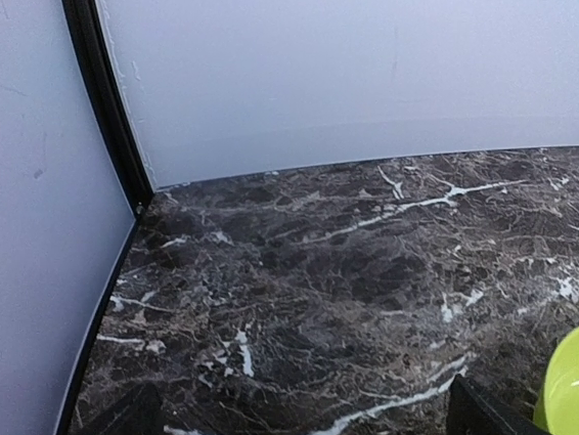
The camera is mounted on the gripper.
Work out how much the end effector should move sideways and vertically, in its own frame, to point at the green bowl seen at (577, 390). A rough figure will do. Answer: Move the gripper 0.17 meters to the right and 0.07 meters down.
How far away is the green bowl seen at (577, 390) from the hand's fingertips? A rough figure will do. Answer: About 0.19 meters straight-line.
